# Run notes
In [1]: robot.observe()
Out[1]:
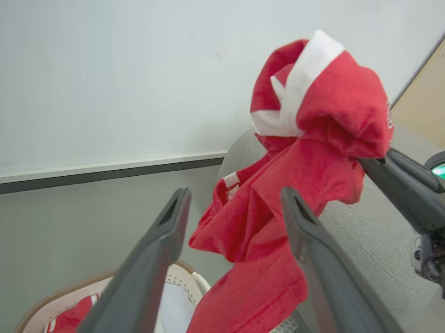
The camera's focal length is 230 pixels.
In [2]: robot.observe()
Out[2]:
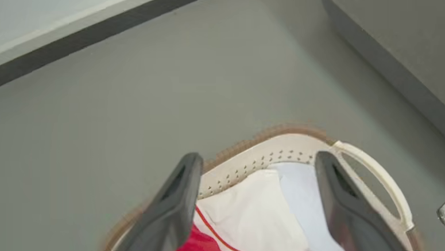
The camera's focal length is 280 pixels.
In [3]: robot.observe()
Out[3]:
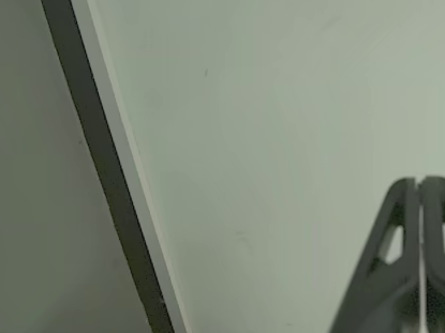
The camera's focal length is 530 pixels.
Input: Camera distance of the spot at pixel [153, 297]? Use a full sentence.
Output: In camera coordinates, the spot at pixel [153, 297] has a depth of 1017 mm.
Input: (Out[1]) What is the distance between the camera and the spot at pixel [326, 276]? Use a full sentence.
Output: The z-distance from the camera to the spot at pixel [326, 276] is 62 mm.
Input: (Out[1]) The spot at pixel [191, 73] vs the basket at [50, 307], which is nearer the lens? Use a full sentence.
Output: Checking the spot at pixel [191, 73] against the basket at [50, 307], the one with less depth is the basket at [50, 307].
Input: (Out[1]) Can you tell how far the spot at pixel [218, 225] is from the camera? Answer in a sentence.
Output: The distance between the camera and the spot at pixel [218, 225] comes out to 163 mm.
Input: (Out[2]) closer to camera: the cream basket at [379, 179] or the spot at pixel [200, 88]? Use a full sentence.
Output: The nearer to the camera, of the cream basket at [379, 179] and the spot at pixel [200, 88], is the cream basket at [379, 179].
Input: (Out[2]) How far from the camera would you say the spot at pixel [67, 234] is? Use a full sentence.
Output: The camera depth at the spot at pixel [67, 234] is 425 mm.
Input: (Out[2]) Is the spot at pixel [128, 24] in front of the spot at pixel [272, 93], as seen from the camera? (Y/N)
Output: N.
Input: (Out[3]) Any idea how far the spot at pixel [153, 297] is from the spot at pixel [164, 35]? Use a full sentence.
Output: Going straight from the spot at pixel [153, 297] to the spot at pixel [164, 35] covers 487 mm.
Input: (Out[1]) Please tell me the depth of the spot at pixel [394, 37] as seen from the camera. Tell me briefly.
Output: The depth of the spot at pixel [394, 37] is 1014 mm.
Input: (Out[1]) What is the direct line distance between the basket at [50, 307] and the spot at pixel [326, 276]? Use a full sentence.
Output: The estimated distance from the spot at pixel [326, 276] to the basket at [50, 307] is 469 mm.
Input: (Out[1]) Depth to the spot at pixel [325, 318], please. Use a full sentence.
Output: Looking through the camera, the spot at pixel [325, 318] is about 59 mm away.
